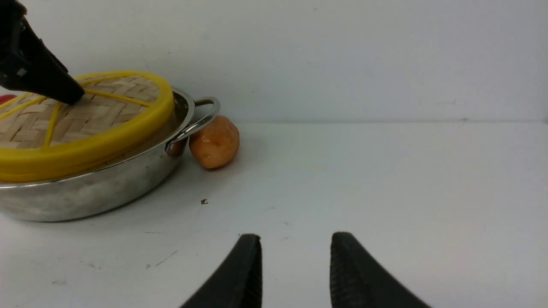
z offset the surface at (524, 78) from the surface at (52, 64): 9.8 cm.
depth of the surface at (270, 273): 32.4 cm.
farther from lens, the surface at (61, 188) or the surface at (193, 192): The surface at (193, 192).
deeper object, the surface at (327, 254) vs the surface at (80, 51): The surface at (80, 51).
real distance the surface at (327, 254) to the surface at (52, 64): 32.3 cm.
